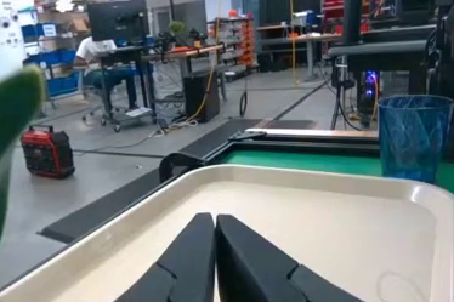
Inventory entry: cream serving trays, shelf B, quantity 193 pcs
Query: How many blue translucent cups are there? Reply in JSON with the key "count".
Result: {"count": 1}
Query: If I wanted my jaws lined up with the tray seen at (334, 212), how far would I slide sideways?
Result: Should be 17.9 centimeters right.
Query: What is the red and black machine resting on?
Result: The grey floor.
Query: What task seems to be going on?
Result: A gripper is held over an empty tray, perhaps about to place something in it.
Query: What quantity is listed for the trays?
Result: 193 pcs
